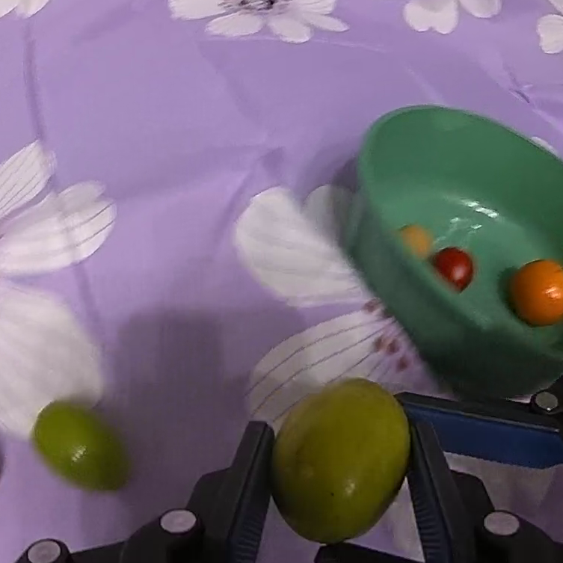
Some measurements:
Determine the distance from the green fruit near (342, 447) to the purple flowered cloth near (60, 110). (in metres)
It comes to 0.345 metres.

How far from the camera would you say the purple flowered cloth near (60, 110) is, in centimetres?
It's roughly 28.0 centimetres from the lens.

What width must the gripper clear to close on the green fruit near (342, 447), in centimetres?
Best guess: 3.2 centimetres.

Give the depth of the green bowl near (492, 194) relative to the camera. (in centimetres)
Close to 33.8 centimetres.

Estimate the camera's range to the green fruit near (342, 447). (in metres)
Somewhere near 0.100 metres.

